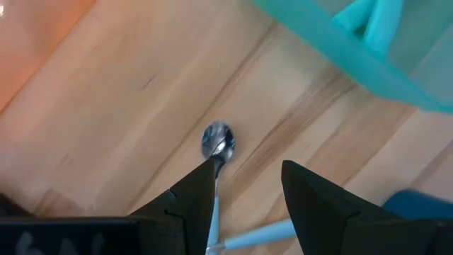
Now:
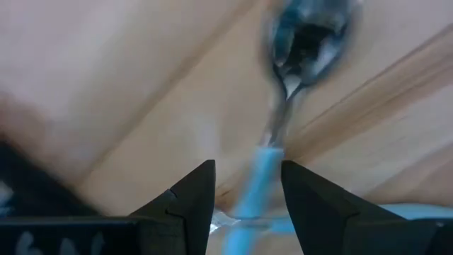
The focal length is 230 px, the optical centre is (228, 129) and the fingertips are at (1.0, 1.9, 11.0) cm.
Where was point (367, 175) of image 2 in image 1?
[259, 208]
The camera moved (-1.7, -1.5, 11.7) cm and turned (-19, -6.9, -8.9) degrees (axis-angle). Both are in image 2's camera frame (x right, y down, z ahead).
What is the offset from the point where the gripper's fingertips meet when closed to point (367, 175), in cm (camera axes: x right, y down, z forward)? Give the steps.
In image 1: (259, 208)
Lens distortion: small
Without the rotation = (259, 208) rotated by (19, 6.9, 8.9) degrees = (279, 136)
Shift in x = 279 - 367 = -88 px
Pixels from centre = 279 - 228 = 51 px
Depth = (focal length * move right - pixels from centre * move ahead) / shift = (230 * (-1.7) - 51 * 11.7) / (-88) = (-391 - 596.7) / (-88) = -987.7 / (-88) = 11.2 cm
Right of the camera = (x - centre x) * depth / focal length = (367 - 228) * 11.2 / 230 = 6.8 cm
Down from the camera = (y - centre y) * depth / focal length = (175 - 129) * 11.2 / 230 = 2.2 cm
From the fingertips = (right, down, depth) - fingertips = (6.8, 2.2, 11.2) - (1.0, 1.9, 11.0) = (5.8, 0.3, 0.2) cm
Between the fingers? no
